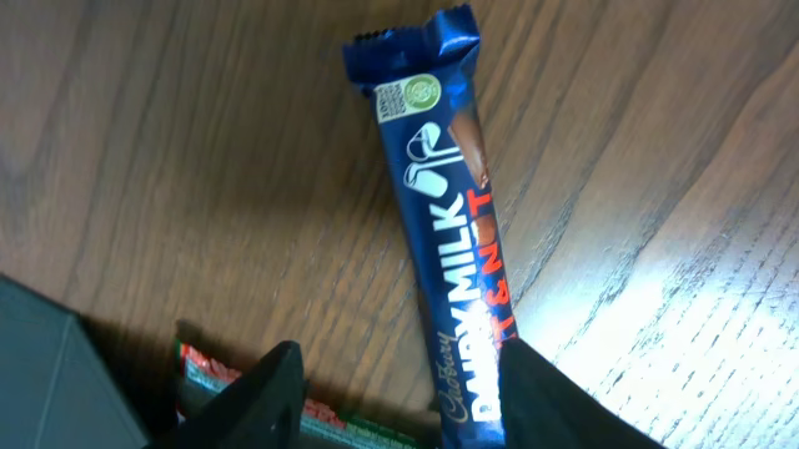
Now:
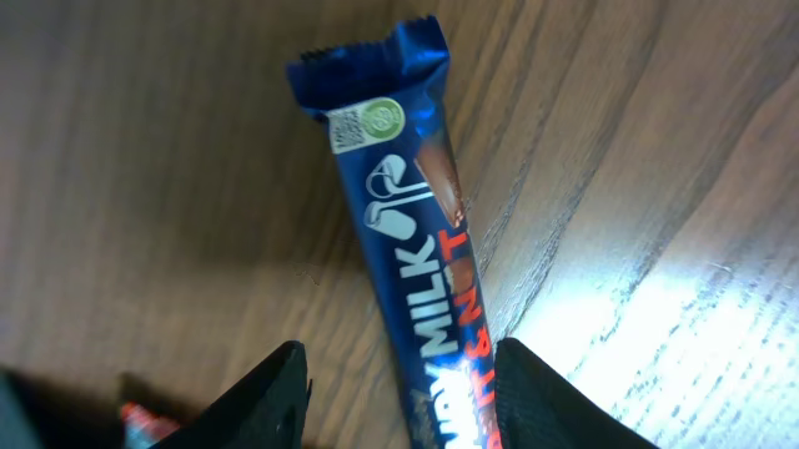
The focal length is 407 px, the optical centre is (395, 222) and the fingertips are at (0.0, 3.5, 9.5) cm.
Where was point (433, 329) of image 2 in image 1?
[460, 277]
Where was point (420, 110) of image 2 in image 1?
[454, 85]
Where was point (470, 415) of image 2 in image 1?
[489, 357]
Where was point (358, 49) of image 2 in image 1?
[403, 32]
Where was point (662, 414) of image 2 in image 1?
[663, 369]
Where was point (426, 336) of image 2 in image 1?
[453, 282]
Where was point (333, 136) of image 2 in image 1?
[379, 107]
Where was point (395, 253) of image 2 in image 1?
[429, 209]
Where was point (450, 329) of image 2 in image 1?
[474, 278]
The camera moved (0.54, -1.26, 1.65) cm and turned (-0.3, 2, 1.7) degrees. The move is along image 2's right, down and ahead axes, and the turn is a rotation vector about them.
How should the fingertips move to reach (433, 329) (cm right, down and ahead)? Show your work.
Match in image 1: (460, 277)
Lens distortion: small
Without the rotation = (460, 277) rotated by (0.3, -2, -1.7) degrees = (447, 273)
Parallax in y = 273 − 329 = -56 px
Pixels from centre = 273 − 222 = 51 px
Depth = (focal length × move down − pixels from centre × move ahead) / parallax = (407 × (-1.26) − 51 × 1.65) / (-56) = (-512.82 − 84.15) / (-56) = -596.97 / (-56) = 10.7 cm
Right of the camera = (x − centre x) × depth / focal length = (433 − 395) × 10.7 / 407 = 1.0 cm
Down from the camera = (y − centre y) × depth / focal length = (329 − 222) × 10.7 / 407 = 2.8 cm
Offset = (right, down, depth) − fingertips = (1.0, 2.8, 10.7) − (0.0, 3.5, 9.5) = (1.0, -0.7, 1.2) cm
Between the fingers? maybe
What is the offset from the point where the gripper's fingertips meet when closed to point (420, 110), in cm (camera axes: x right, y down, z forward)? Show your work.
Match in image 1: (454, 85)
Lens distortion: small
Without the rotation = (454, 85) rotated by (0.3, -2, -1.7) degrees = (436, 82)
Parallax in y = 82 − 110 = -28 px
Pixels from centre = 82 − 222 = -140 px
Depth = (focal length × move down − pixels from centre × move ahead) / parallax = (407 × (-1.26) − (-140) × 1.65) / (-28) = (-512.82 − (-231)) / (-28) = -281.82 / (-28) = 10.1 cm
Right of the camera = (x − centre x) × depth / focal length = (420 − 395) × 10.1 / 407 = 0.6 cm
Down from the camera = (y − centre y) × depth / focal length = (110 − 222) × 10.1 / 407 = -2.8 cm
Offset = (right, down, depth) − fingertips = (0.6, -2.8, 10.1) − (0.0, 3.5, 9.5) = (0.6, -6.3, 0.6) cm
Between the fingers? no
